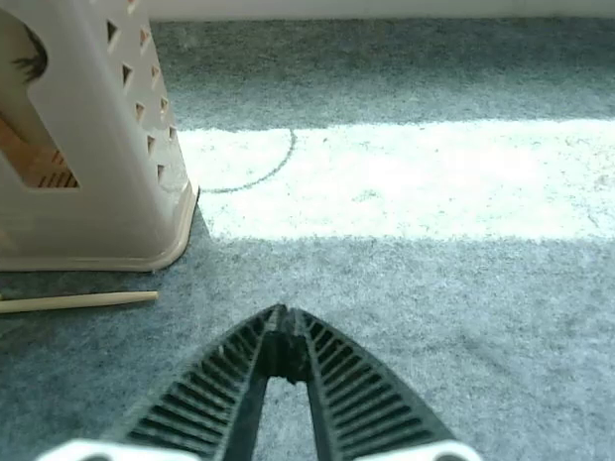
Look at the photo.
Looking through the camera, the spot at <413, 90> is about 32.6cm away.
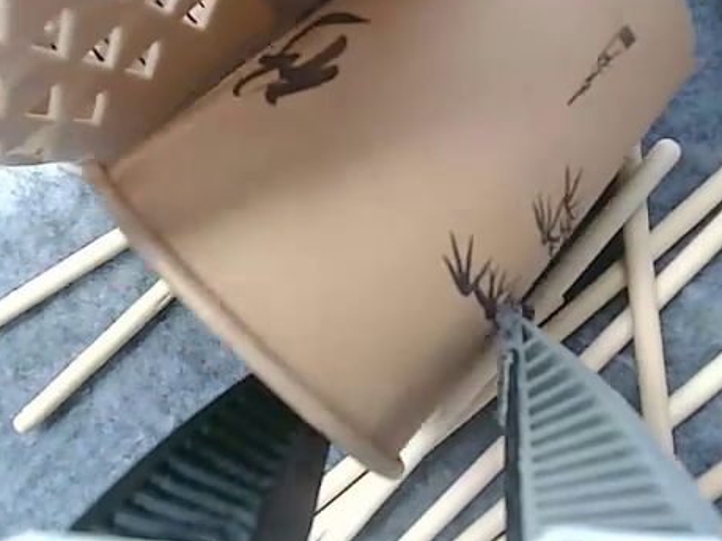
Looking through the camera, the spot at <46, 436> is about 19.7cm away.
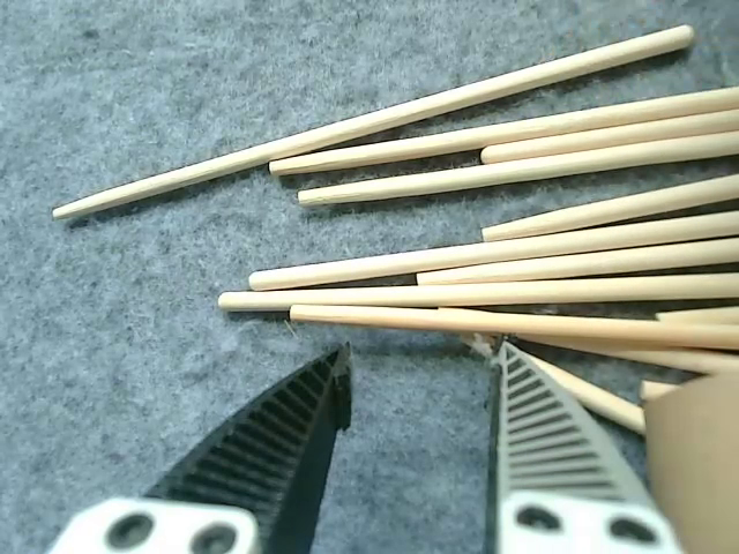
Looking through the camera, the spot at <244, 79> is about 16.5cm away.
